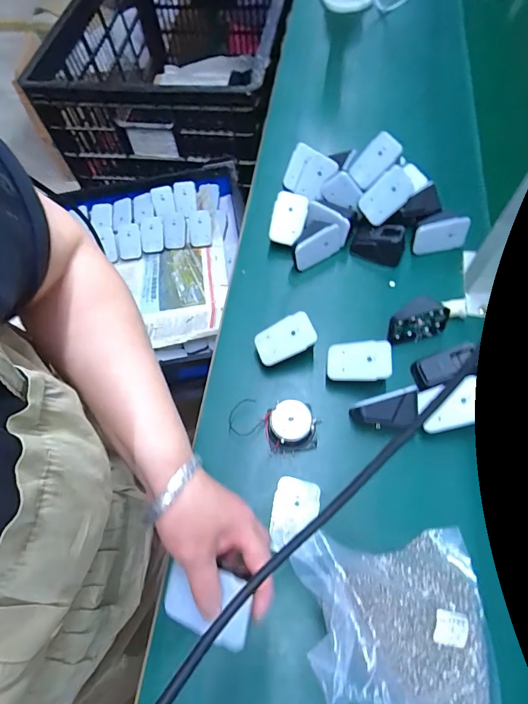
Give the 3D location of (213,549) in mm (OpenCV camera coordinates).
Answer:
(-36, 140, 278)

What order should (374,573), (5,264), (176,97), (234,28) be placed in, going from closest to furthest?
(5,264), (374,573), (176,97), (234,28)

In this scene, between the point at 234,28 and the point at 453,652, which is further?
the point at 234,28

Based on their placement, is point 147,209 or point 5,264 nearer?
point 5,264

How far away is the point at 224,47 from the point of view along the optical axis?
1164 mm

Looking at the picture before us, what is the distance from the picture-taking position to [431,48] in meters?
0.807

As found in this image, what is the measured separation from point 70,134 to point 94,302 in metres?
0.780

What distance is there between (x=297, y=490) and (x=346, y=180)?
15.51 inches

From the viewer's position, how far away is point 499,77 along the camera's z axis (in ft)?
3.039

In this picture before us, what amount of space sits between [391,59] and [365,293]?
2.118 ft

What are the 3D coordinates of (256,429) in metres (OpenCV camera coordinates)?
(-0.008, 0.086, 0.437)

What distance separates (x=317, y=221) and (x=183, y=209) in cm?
37.7

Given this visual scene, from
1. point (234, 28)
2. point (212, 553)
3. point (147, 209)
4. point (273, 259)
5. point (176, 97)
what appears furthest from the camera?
point (234, 28)

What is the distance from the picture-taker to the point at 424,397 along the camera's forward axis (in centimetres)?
42.5

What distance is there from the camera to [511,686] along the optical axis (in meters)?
0.361

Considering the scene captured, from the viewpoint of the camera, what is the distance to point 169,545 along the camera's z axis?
0.895 feet

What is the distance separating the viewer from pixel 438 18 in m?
0.771

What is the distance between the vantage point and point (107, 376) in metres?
0.279

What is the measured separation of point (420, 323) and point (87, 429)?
376 millimetres

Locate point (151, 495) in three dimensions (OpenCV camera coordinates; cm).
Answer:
(-8.0, 10.2, 27.9)

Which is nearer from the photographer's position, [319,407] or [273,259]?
[319,407]

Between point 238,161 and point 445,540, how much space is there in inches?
29.87

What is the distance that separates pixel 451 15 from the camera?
75.8cm
